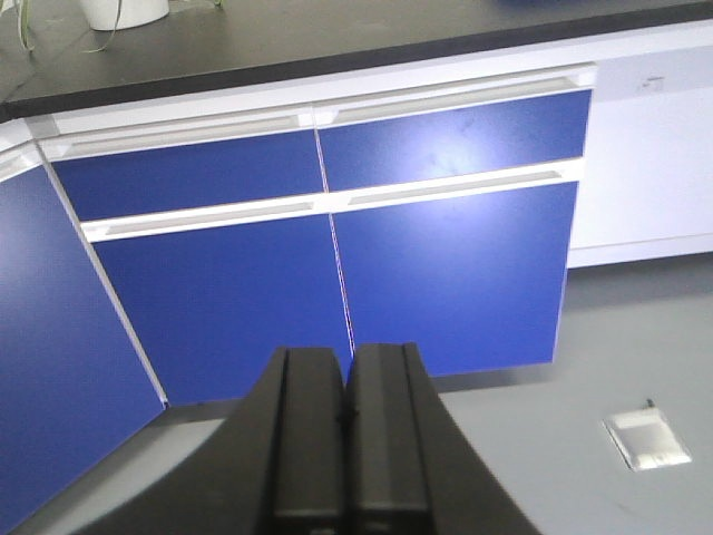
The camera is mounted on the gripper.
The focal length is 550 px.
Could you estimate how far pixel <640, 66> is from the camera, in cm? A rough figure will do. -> 109 cm
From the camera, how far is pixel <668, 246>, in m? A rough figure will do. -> 1.37 m
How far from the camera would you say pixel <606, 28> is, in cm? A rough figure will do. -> 70 cm
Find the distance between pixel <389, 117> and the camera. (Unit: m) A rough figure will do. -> 0.77 m
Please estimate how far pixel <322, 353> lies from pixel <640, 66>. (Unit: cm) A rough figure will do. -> 120 cm
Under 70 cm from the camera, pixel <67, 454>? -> No
